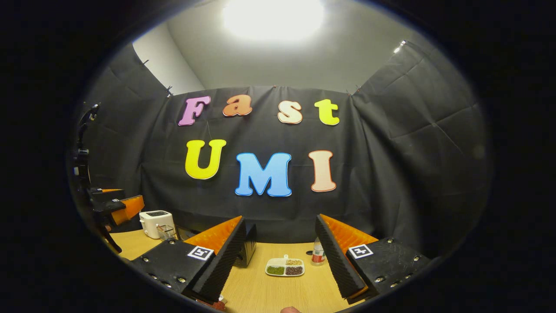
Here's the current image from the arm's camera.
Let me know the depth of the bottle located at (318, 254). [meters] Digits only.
0.41
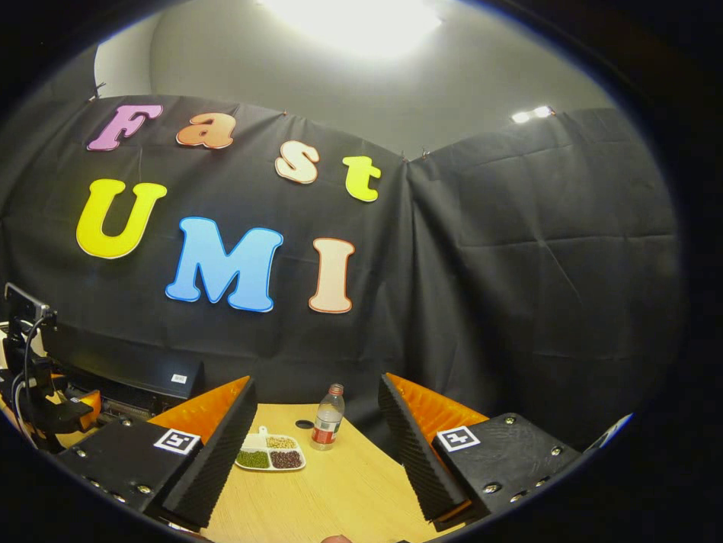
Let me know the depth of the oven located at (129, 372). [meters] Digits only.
0.26
